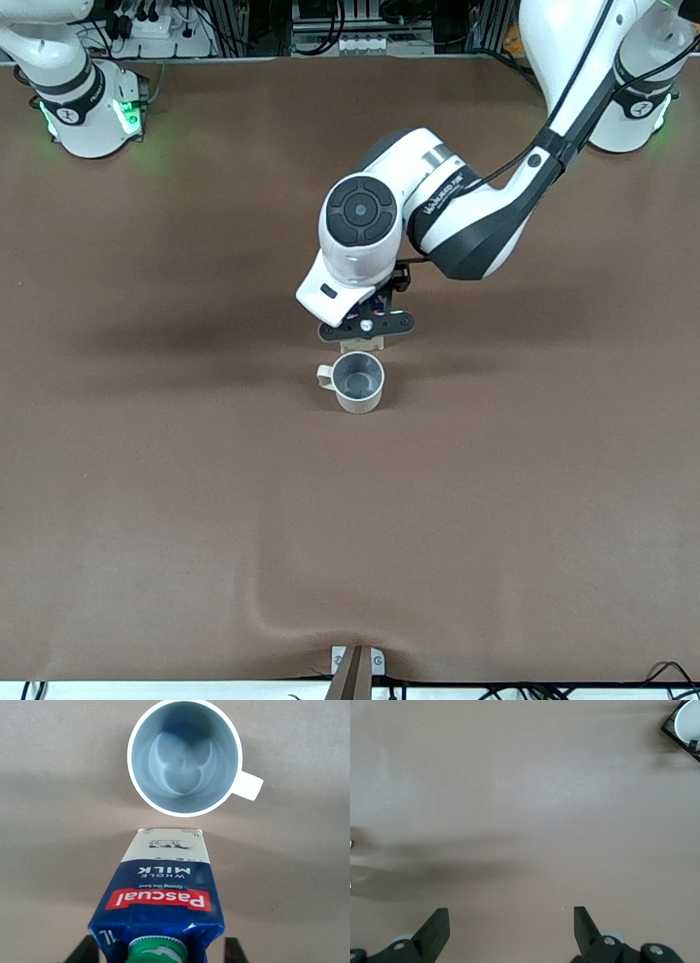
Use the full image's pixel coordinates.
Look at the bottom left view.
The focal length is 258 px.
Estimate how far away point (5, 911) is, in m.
0.341
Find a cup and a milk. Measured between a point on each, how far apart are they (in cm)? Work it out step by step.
Cup: at (183, 755), depth ≈ 27.0 cm
Milk: at (163, 895), depth ≈ 14.4 cm
Gap in the image plane ≈ 13.0 cm
Depth gap = 27.0 − 14.4 = 12.6 cm
Total distance = √(gap in the image plane² + depth gap²) = √(13.0² + 12.6²) = 18.1 cm
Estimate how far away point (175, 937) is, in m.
0.125
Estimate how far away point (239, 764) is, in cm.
18.4
